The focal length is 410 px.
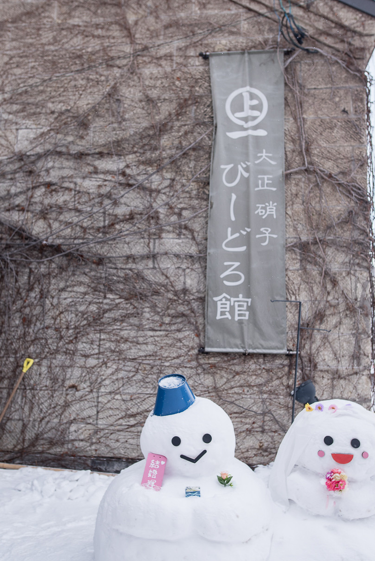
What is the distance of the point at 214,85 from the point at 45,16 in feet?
7.01

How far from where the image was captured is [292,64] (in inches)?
165

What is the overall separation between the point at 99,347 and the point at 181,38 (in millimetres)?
3318

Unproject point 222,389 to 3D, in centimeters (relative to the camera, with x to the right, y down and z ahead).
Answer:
(32, 101, 382)

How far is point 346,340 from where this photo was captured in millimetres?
3859

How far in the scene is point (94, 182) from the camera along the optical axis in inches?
166

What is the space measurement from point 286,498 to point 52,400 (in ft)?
8.19

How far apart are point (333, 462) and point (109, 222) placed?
2.93 metres

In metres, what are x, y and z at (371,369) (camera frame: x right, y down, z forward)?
(1.78, 0.86, 4.01)

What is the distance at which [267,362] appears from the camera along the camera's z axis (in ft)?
12.5

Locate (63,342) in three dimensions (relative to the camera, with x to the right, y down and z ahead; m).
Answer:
(-1.23, 0.61, 4.01)

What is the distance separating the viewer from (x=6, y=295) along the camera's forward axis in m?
4.12

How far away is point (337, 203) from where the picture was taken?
402 centimetres

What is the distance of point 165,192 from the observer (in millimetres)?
4136

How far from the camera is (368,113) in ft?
13.6

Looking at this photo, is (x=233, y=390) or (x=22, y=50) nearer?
(x=233, y=390)

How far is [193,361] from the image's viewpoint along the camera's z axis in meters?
3.86

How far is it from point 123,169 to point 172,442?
9.79ft

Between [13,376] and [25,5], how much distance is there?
4.09 meters
